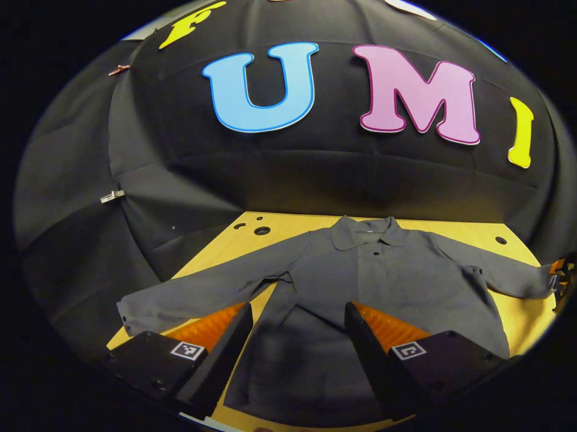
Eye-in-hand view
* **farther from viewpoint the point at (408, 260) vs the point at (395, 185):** point at (395, 185)
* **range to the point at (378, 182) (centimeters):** 50
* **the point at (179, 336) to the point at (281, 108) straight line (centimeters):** 52
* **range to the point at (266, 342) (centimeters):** 24
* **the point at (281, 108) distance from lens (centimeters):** 42
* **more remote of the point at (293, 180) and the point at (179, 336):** point at (293, 180)
